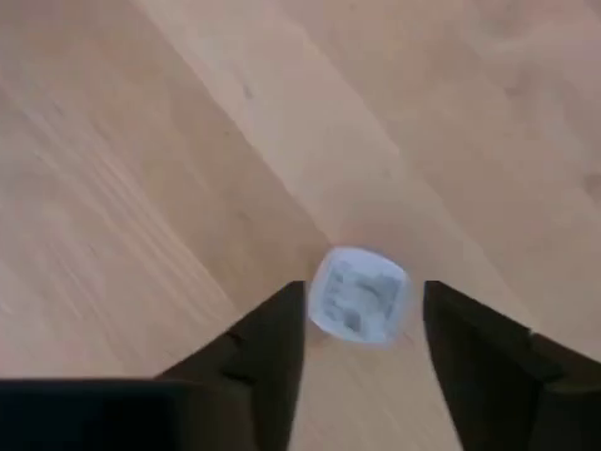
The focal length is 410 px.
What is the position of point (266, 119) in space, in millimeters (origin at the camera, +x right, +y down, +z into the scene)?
(-14, -43, 167)

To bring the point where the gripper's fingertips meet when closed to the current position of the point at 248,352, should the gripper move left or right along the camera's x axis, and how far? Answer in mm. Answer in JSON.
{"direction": "left", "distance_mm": 26}

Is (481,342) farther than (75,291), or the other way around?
(75,291)

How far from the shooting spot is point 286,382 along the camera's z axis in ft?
0.26

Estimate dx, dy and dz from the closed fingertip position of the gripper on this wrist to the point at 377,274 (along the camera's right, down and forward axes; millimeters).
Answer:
(7, -4, 17)

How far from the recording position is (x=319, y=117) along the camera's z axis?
164 mm

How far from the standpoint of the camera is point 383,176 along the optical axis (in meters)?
0.16

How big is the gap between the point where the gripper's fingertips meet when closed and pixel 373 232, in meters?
0.06

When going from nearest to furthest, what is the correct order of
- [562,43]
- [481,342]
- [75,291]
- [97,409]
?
[97,409]
[481,342]
[562,43]
[75,291]

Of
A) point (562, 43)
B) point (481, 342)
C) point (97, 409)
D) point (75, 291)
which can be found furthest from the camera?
point (75, 291)

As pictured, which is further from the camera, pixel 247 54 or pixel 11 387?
pixel 247 54

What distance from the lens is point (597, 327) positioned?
15.1cm

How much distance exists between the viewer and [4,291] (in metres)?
0.18

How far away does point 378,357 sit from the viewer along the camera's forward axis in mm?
162

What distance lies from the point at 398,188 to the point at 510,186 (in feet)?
0.14

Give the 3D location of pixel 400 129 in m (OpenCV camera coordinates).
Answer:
(0.040, -0.038, 0.160)

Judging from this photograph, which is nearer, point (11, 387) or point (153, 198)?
point (11, 387)

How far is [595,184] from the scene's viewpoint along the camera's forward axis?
0.15 metres

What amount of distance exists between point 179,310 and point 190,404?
0.14m

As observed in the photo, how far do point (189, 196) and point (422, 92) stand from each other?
0.340ft

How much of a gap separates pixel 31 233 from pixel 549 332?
0.716 ft

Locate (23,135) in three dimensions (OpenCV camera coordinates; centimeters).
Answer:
(-11.9, -3.8, 18.0)

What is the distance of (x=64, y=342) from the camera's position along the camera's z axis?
0.18 meters

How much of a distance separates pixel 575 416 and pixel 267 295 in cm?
12.8

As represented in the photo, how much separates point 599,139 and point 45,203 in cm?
22.9

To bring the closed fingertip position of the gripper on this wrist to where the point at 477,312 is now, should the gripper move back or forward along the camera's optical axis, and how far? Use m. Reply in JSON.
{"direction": "back", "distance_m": 0.027}

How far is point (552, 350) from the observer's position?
0.211 ft
